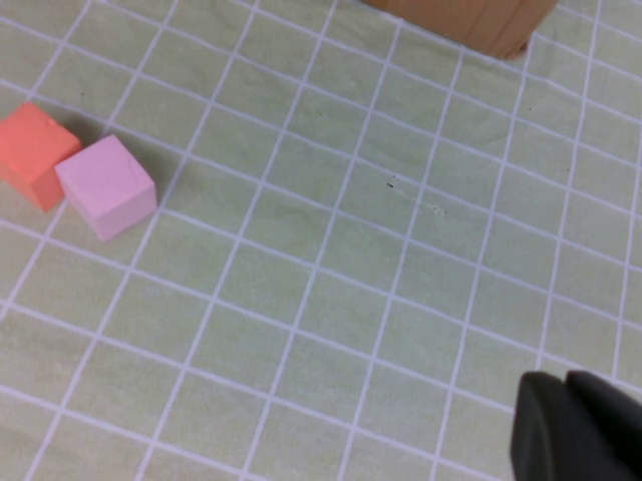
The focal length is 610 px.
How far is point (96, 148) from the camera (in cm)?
32.6
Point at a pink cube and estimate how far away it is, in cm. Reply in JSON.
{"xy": [105, 186], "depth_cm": 32.0}
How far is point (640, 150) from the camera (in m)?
0.452
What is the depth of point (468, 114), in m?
0.430
